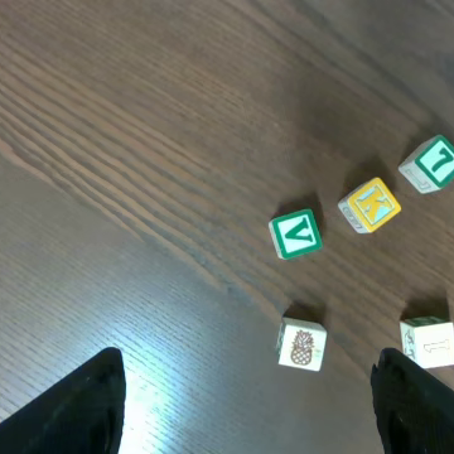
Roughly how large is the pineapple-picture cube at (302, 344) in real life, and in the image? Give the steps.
Actual size ~ 3.3 cm
Edge pixels: (277, 340), (323, 348)
Apparent size = sqrt((323 - 277)**2 + (348 - 340)**2) = 47 px
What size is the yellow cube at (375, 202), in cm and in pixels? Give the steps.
Actual size ~ 3.5 cm
Edge pixels: (350, 221), (389, 192)
Apparent size = sqrt((389 - 350)**2 + (221 - 192)**2) = 49 px
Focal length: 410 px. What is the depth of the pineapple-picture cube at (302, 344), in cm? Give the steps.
Depth = focal length * actual size / apparent size = 410 * 3.3 / 47 = 28.8 cm
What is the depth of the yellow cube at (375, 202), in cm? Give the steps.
Depth = focal length * actual size / apparent size = 410 * 3.5 / 49 = 29.3 cm
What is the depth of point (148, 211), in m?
0.324
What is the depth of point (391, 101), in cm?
33.2
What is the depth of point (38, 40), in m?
0.327
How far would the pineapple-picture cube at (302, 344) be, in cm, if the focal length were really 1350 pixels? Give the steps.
Depth = focal length * actual size / apparent size = 1350 * 3.3 / 47 = 94.8 cm
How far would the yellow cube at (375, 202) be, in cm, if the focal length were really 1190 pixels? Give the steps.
Depth = focal length * actual size / apparent size = 1190 * 3.5 / 49 = 85.0 cm
